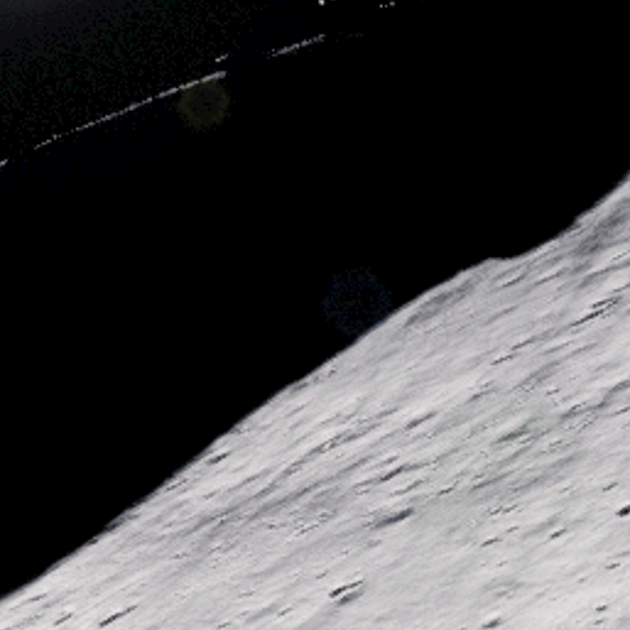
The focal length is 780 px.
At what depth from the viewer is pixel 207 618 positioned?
835 inches

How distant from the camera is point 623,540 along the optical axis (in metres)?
15.5

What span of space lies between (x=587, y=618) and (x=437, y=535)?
5.15 meters

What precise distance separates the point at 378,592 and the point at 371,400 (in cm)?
1250

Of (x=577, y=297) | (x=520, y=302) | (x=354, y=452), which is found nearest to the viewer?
(x=354, y=452)

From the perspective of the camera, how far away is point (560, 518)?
1719 centimetres

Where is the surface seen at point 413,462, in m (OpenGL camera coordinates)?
(2.69, -3.95, -23.50)

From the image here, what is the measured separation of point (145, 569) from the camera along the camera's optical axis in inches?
1080

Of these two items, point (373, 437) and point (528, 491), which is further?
point (373, 437)

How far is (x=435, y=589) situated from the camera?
1707 centimetres

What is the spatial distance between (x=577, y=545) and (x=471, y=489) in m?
4.27

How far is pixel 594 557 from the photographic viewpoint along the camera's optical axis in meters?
15.5

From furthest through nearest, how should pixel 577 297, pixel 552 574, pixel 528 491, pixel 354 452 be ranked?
pixel 577 297 > pixel 354 452 > pixel 528 491 > pixel 552 574

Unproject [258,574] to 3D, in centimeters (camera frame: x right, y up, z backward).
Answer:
(-159, -660, -2198)

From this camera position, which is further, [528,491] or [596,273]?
[596,273]

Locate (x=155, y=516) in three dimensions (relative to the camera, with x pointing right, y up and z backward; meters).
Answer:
(-6.40, -7.60, -32.21)

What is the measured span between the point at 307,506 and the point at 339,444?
361 centimetres

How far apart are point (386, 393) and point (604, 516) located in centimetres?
1392

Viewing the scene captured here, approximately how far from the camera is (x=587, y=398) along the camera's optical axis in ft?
71.3

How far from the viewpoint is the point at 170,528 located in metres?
29.9

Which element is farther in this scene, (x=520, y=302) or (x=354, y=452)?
(x=520, y=302)

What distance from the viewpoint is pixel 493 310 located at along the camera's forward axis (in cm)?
3260

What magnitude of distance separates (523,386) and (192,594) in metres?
11.2
